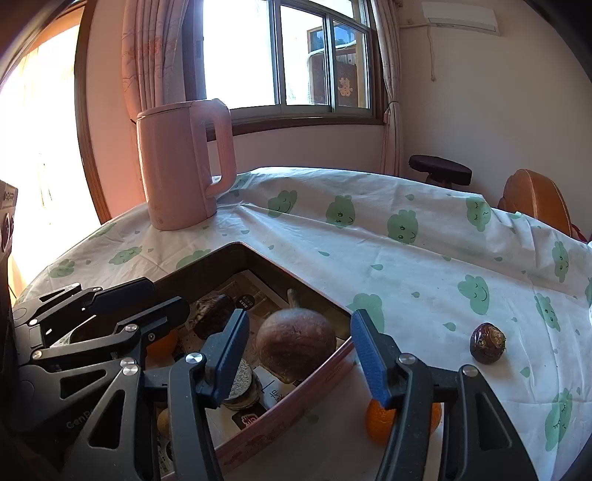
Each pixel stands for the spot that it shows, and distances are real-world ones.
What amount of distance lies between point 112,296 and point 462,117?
2.54 metres

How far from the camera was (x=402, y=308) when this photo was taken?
0.19 meters

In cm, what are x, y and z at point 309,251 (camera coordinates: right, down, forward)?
(1.3, -0.4, 26.6)

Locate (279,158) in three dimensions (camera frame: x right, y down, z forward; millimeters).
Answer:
(-117, -587, 1296)

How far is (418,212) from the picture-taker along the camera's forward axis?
0.908ft

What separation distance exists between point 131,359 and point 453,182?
6.715 feet

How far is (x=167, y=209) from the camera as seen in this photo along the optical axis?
332 millimetres

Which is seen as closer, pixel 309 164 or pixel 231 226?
pixel 231 226

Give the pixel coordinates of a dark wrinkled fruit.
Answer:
(487, 343)

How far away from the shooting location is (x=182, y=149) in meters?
0.29

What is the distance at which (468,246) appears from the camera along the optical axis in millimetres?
238

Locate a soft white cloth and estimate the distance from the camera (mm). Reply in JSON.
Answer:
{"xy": [407, 266], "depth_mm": 238}

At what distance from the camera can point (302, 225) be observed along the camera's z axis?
319mm

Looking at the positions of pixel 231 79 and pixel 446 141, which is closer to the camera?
pixel 231 79

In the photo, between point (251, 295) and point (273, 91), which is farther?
point (273, 91)

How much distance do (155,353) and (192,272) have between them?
0.08 m

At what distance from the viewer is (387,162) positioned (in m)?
2.00

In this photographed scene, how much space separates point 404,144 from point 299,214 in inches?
90.96

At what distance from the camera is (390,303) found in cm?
19.6
